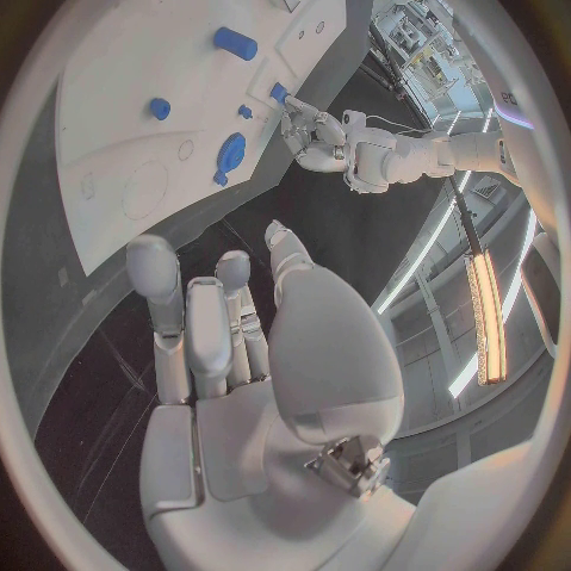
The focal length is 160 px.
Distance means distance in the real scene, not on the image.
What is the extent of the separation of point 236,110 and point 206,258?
697 mm

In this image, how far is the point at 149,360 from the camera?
0.485 meters

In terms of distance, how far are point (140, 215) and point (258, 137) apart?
0.837 feet

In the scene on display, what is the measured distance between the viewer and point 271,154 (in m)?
0.403

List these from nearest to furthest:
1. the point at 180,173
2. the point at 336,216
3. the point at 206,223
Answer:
1. the point at 180,173
2. the point at 206,223
3. the point at 336,216

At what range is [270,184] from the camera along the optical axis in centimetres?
60.8

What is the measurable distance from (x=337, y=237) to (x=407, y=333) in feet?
6.839

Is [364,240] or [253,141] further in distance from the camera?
[364,240]

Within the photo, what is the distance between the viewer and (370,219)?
0.977 metres

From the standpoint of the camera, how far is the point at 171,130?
3.88 inches

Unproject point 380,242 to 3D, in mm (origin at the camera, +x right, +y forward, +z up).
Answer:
(692, 1036, 247)

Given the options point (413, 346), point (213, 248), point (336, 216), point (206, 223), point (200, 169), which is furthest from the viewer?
point (413, 346)

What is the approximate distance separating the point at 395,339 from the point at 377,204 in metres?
2.001

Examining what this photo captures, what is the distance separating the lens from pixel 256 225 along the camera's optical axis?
934 millimetres

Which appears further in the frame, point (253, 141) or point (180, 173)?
point (253, 141)

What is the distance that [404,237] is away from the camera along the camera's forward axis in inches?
40.87

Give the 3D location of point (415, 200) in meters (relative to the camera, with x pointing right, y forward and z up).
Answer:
(1.016, 0.952, 0.524)

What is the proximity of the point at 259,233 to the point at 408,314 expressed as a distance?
100.90 inches

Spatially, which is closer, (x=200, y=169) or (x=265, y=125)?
(x=200, y=169)

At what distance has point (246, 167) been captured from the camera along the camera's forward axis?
0.328 metres

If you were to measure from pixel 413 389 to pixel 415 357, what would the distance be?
1.288 ft

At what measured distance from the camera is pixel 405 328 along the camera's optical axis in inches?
83.64

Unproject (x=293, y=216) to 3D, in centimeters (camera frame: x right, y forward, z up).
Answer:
(5.2, 93.7, 33.4)
